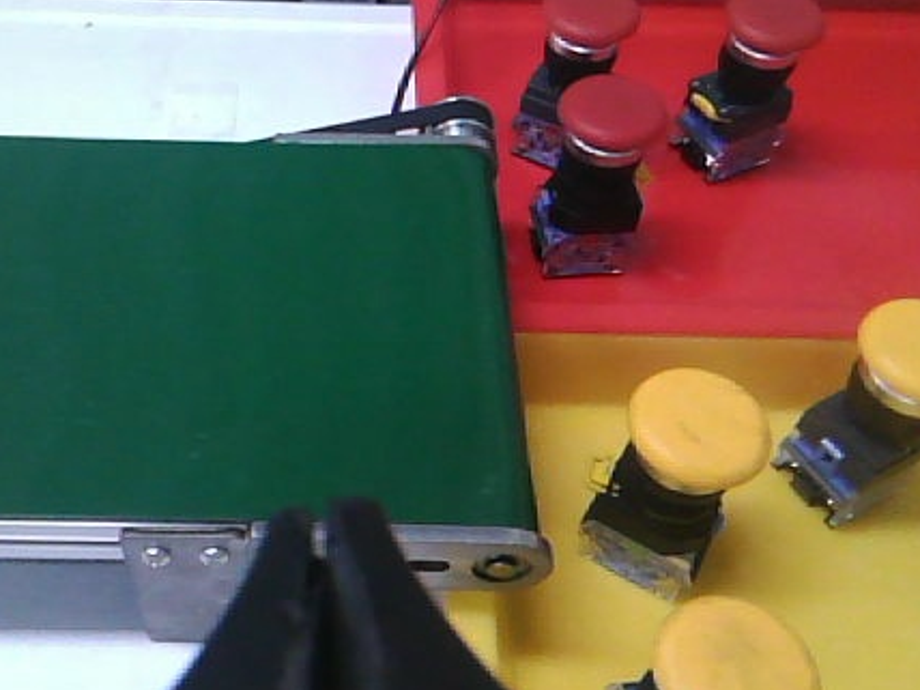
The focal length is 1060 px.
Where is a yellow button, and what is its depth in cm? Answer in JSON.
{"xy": [736, 678], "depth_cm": 24.6}
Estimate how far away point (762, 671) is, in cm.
24.7
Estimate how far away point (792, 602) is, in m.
0.339
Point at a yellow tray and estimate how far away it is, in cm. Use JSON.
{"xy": [897, 602], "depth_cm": 33.9}
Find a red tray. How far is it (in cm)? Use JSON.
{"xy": [878, 205], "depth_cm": 45.3}
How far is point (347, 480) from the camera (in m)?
0.288
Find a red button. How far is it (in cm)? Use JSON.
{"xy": [592, 13], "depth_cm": 41.1}
